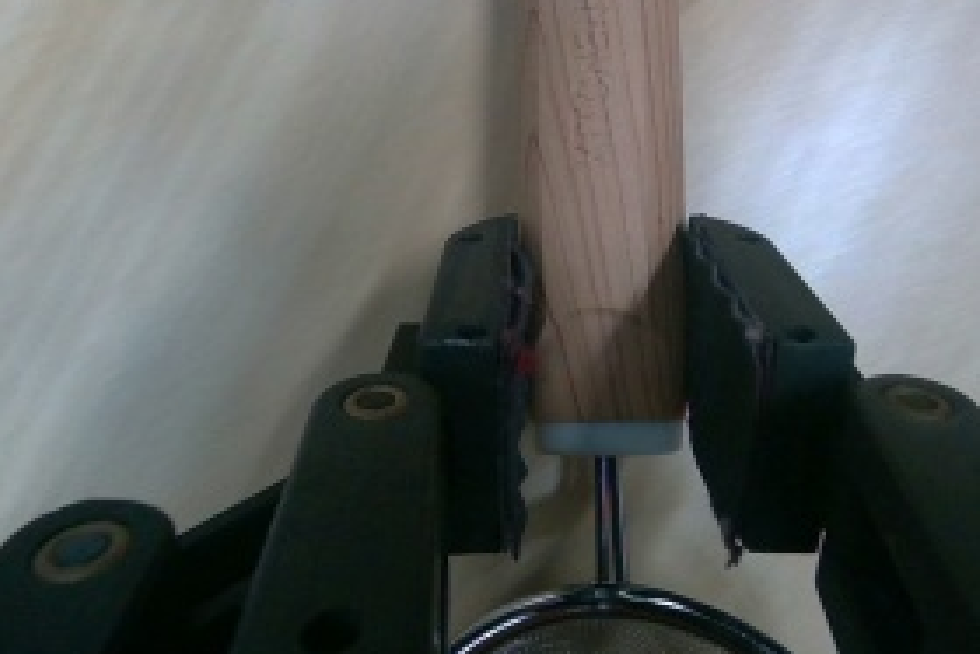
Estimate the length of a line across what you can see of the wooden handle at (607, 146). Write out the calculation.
True span ≈ 2.0 cm
Opposite edges: (526, 146), (680, 146)
Span in the image = 680 − 526 = 154 px
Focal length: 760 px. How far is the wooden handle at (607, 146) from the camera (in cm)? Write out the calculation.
Depth = focal length × true span / span in the image = 760 × 2.0 / 154 = 9.9 cm
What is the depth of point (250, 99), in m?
0.120
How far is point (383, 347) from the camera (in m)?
0.118
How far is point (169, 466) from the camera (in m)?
0.115
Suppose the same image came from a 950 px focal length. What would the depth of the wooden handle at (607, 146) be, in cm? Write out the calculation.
Depth = focal length × true span / span in the image = 950 × 2.0 / 154 = 12.3 cm
